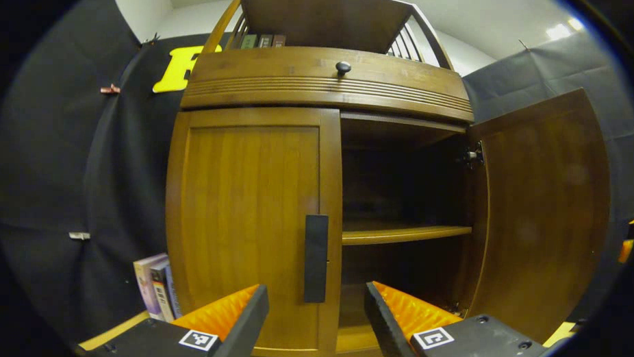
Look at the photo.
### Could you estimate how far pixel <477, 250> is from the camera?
313 millimetres

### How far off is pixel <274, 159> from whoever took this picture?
325 millimetres

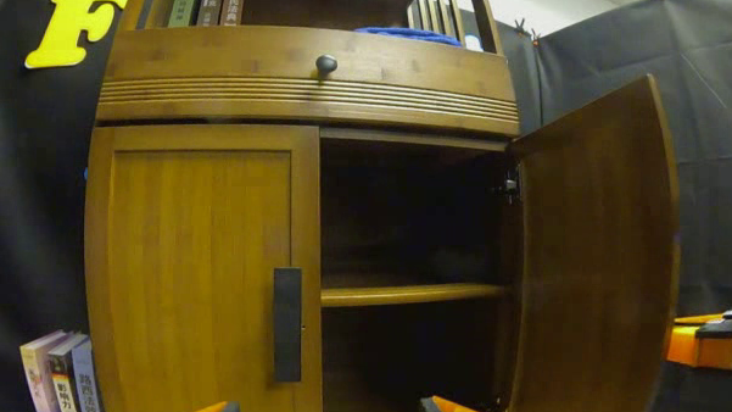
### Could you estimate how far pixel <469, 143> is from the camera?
521 millimetres

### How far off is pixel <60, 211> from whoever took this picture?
695 millimetres

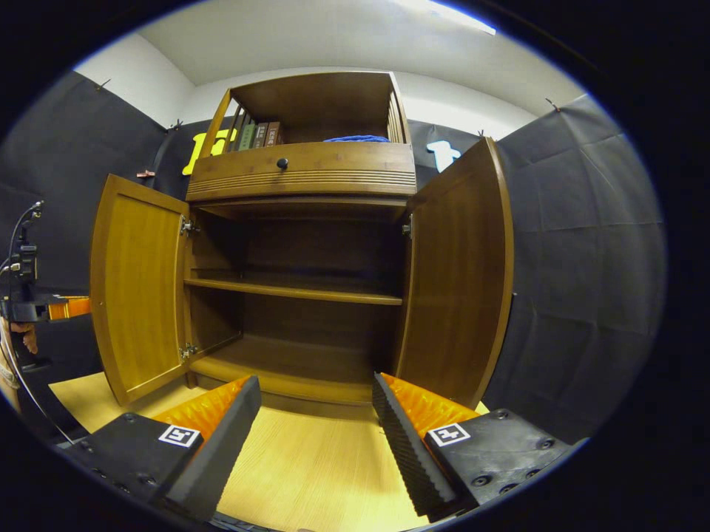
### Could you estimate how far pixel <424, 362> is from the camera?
339 millimetres

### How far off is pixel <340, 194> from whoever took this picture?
475 millimetres

